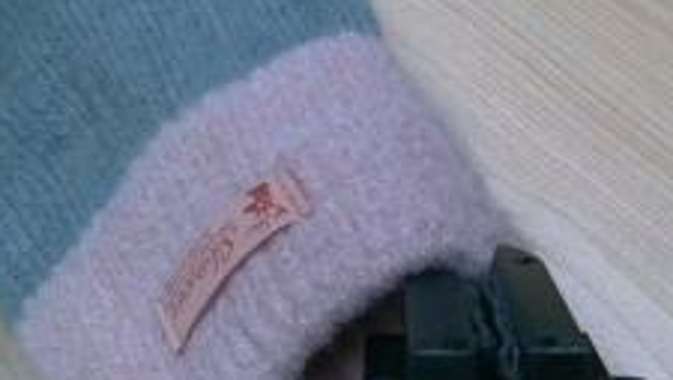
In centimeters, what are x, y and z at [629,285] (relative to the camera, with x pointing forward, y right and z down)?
(16.5, 7.8, 2.5)

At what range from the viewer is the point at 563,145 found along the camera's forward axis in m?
0.186

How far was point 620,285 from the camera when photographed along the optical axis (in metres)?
0.165

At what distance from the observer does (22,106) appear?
0.171m

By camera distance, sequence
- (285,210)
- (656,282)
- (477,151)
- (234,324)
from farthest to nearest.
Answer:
(477,151) → (656,282) → (285,210) → (234,324)

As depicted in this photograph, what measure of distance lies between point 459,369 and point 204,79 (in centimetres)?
11.5

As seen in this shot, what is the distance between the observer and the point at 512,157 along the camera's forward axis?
186mm

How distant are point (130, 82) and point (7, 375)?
7.8 cm

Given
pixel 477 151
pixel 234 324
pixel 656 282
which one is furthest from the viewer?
pixel 477 151

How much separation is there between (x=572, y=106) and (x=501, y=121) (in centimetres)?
2.3

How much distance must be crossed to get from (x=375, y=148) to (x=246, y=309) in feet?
0.132

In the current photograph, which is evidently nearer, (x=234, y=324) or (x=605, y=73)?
(x=234, y=324)

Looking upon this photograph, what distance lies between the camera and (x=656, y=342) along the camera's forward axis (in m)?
0.157

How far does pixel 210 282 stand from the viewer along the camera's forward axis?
0.134 m

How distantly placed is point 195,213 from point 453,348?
8.3cm

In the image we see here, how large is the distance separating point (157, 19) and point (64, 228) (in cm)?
5.8

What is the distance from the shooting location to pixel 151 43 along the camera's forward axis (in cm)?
17.4

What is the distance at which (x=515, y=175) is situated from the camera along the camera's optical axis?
7.20 inches

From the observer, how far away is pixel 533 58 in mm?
202

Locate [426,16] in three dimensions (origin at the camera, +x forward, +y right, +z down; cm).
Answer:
(21.2, 2.9, -5.5)

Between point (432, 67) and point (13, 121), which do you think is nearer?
point (13, 121)

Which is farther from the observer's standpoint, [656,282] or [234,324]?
[656,282]

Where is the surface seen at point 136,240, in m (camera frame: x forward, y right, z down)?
(0.150, -0.044, 0.012)
